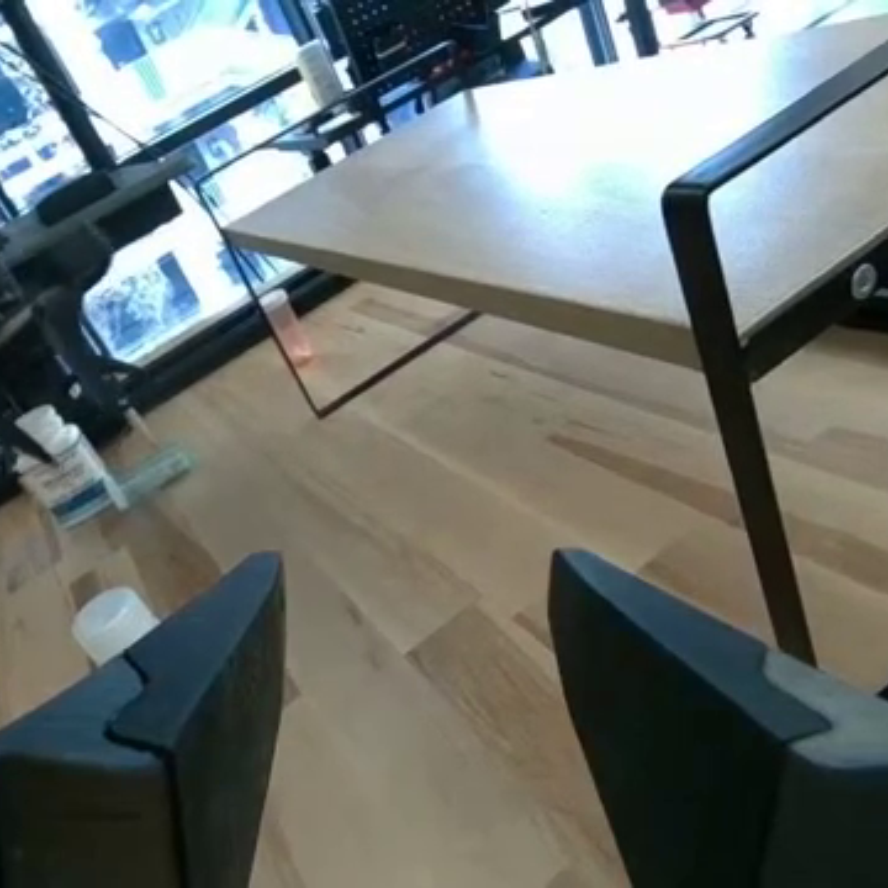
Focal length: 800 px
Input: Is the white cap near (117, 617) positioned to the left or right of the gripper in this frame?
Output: Confirmed: left.
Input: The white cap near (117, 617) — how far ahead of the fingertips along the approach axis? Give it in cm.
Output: 20.5 centimetres from the fingertips.
